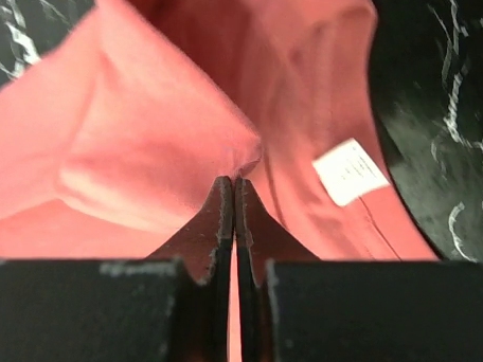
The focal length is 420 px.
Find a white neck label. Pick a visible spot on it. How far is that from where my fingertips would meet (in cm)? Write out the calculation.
Where the fingertips would meet: at (234, 187), depth ≈ 14.9 cm
White neck label: at (350, 172), depth ≈ 20.5 cm
Forward = object depth − fingertip depth = 20.5 − 14.9 = 5.6 cm
Right of the fingertips ≈ 5.7 cm
Down from the fingertips ≈ 0.0 cm
Straight-line distance = √(forward² + right² + down²) = √(5.6² + 5.7² + 0.0²) = 8.0 cm
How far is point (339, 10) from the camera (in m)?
0.186
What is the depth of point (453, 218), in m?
0.188
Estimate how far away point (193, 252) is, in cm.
8.2
